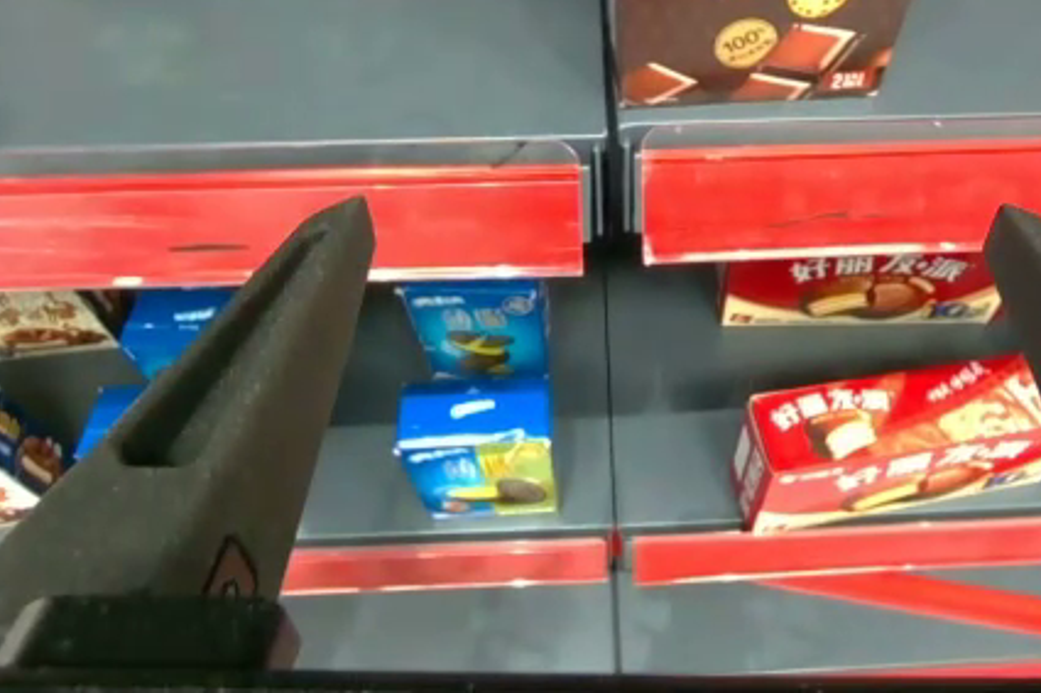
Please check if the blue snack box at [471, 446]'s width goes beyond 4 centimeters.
yes
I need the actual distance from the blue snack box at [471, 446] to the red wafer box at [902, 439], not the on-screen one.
About 27.0 centimeters.
